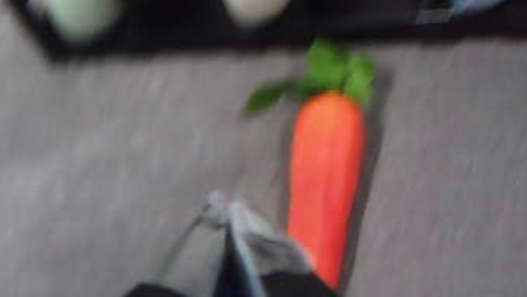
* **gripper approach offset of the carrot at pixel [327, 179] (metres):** 0.213
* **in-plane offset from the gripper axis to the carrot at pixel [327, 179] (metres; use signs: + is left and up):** -0.052, -0.110
